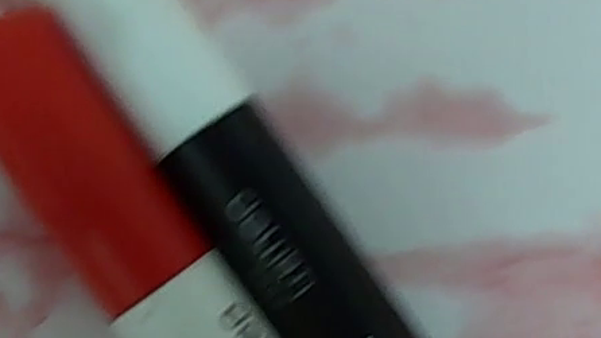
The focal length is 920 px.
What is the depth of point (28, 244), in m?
0.119
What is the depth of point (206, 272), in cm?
10.9
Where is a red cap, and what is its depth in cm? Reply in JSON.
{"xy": [73, 162], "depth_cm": 10.8}
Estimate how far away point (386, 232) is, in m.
0.124
